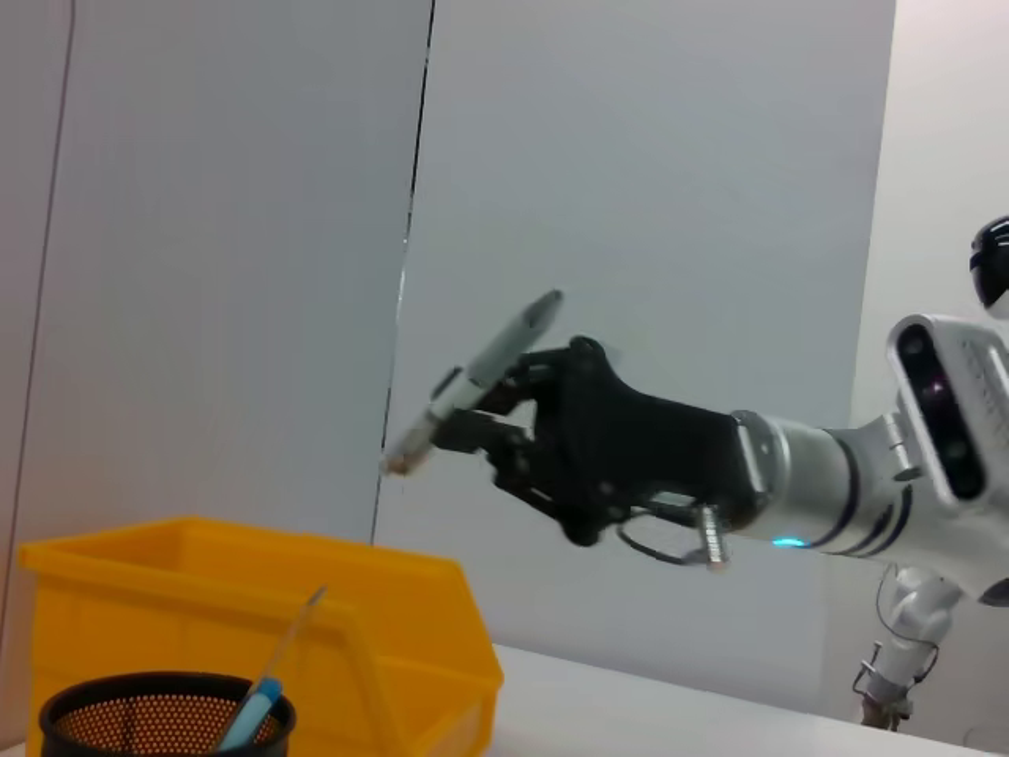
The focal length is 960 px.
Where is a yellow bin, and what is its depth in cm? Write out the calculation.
Position in the image: (100, 619)
Edges: (35, 606), (500, 675)
Size in the image = √((500 - 35)² + (675 - 606)²) = 470 px
Physical size ≈ 24.6 cm
Depth = focal length × physical size / size in the image = 960 × 24.6 / 470 = 50.2 cm
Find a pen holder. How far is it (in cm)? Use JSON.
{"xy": [142, 713], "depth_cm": 36.1}
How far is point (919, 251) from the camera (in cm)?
243.2
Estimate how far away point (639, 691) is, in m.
0.753
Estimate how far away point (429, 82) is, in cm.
90.4
